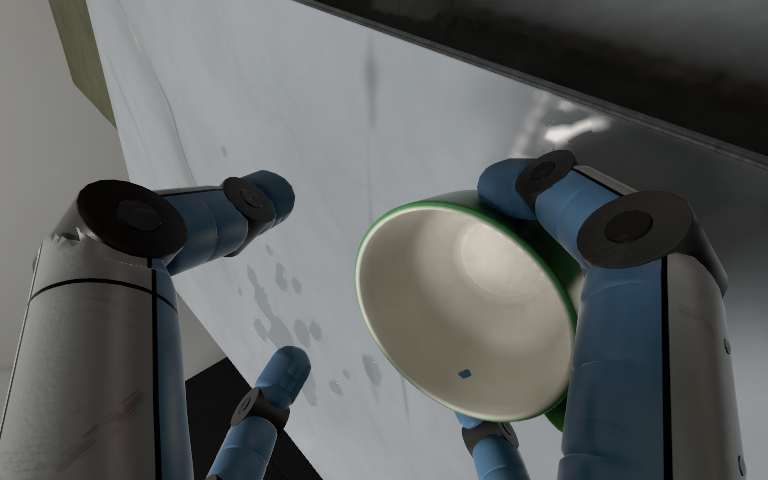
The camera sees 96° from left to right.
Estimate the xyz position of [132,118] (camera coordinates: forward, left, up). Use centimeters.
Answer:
(65.4, 47.7, 23.0)

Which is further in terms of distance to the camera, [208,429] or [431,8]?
[208,429]

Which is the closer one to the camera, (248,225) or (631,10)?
(248,225)

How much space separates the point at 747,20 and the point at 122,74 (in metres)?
0.972

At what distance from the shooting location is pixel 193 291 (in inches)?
30.45

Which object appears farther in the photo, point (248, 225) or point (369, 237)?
point (369, 237)

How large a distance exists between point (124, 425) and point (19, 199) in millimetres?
2217

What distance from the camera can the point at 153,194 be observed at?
6.7cm

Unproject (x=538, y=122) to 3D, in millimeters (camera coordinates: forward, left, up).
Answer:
(193, -86, 66)

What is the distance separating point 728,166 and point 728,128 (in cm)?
54.2

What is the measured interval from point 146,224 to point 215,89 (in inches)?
16.82

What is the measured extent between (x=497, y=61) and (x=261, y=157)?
0.551 metres

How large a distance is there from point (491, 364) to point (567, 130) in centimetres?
12.9

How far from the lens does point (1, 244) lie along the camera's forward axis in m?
1.590

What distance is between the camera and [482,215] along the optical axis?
101 mm

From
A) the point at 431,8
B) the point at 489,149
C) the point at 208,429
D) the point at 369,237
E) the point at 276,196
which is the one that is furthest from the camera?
the point at 208,429

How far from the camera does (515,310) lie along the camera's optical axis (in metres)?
0.164

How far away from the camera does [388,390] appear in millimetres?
384

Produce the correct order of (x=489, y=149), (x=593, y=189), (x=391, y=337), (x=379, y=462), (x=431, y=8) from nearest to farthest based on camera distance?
(x=593, y=189) < (x=391, y=337) < (x=489, y=149) < (x=379, y=462) < (x=431, y=8)

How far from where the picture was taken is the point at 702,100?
52.9 centimetres

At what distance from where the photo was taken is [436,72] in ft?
0.731

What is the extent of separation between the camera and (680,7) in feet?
1.679

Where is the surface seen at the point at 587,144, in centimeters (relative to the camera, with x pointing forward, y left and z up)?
(18.1, -10.7, 5.0)
